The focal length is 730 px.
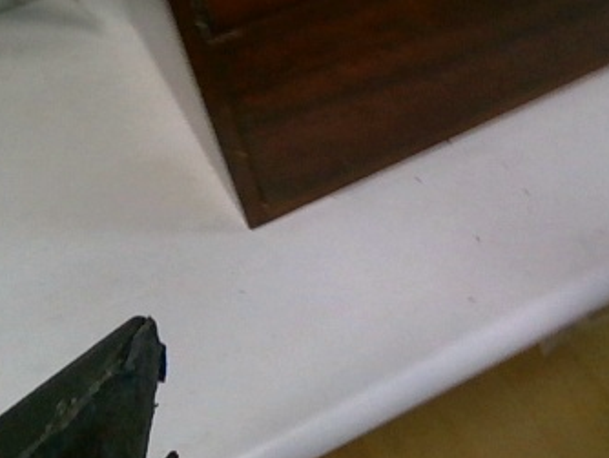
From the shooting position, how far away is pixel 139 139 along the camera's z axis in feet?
1.529

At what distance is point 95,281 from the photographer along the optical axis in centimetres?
38.8

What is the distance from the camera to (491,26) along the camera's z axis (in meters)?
0.358

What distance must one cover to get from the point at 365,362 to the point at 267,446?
0.055 metres

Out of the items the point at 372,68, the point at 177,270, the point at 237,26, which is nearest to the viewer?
the point at 237,26

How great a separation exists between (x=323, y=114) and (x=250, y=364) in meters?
0.122

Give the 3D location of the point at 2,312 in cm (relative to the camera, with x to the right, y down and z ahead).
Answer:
(-15.2, 4.2, 38.7)

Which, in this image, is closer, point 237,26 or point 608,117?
point 237,26

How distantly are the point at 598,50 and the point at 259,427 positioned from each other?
0.924 ft

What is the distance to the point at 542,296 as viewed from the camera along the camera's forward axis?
0.326 meters

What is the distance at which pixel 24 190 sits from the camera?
0.454 meters

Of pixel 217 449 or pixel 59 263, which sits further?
pixel 59 263

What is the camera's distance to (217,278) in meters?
0.372

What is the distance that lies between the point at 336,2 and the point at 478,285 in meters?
0.144

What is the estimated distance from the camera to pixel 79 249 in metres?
0.408

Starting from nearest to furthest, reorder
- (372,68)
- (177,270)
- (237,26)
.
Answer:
(237,26), (372,68), (177,270)

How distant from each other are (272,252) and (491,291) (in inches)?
4.44

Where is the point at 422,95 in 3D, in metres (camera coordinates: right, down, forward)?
(0.061, -0.069, 0.370)

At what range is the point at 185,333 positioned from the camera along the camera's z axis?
353 mm

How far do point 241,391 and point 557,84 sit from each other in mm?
247

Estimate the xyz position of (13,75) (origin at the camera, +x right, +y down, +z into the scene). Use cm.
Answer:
(-21.1, -11.2, 55.1)

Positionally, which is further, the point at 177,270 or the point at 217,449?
the point at 177,270

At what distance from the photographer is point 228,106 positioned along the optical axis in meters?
0.330
